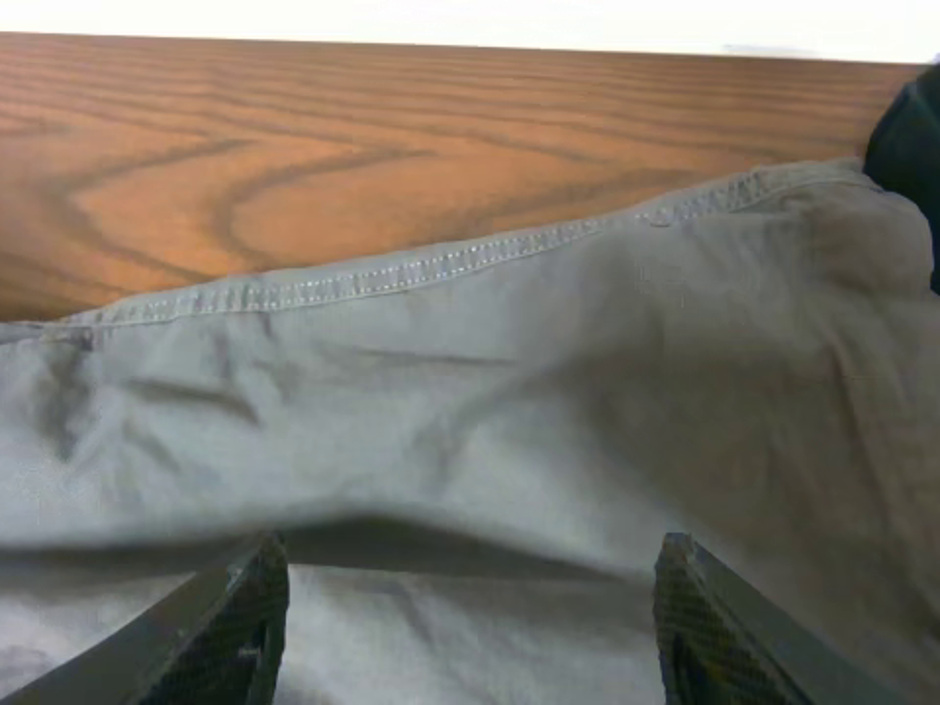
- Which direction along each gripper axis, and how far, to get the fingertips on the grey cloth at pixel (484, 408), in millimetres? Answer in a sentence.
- The TCP reaches the grey cloth at pixel (484, 408) after a tool-frame translation of 4 millimetres right, 47 millimetres down and 135 millimetres forward.
